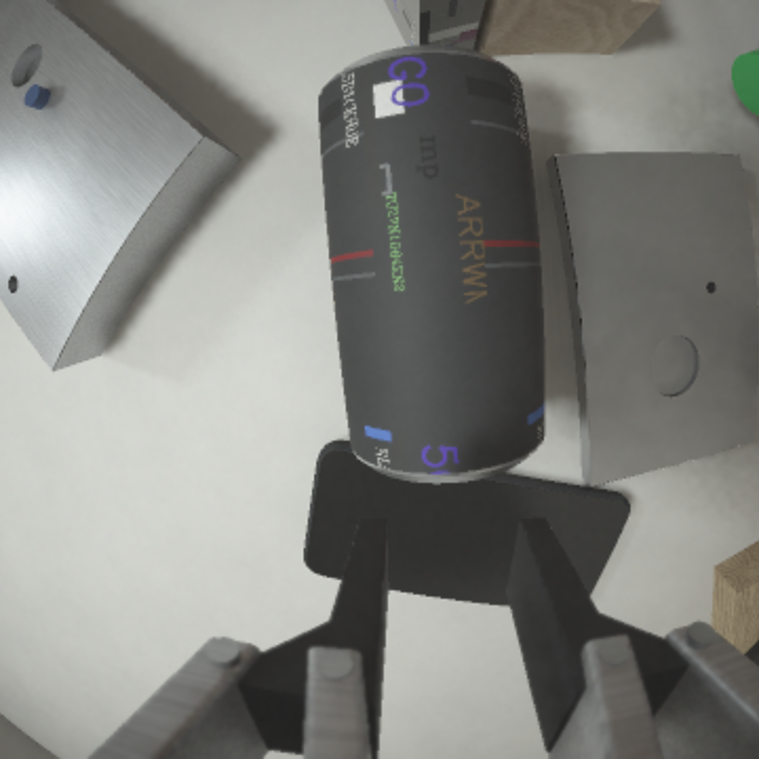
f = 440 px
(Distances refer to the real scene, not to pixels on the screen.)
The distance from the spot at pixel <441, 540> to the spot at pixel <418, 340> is 4 inches.
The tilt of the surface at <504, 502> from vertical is 90 deg.
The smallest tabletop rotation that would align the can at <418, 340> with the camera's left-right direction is 84 deg.
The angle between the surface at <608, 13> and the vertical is 0 deg.
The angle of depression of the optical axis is 76 deg.
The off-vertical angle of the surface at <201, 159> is 1 deg.
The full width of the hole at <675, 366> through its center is 1 inch.
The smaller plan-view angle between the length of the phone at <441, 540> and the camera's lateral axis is 11 deg.
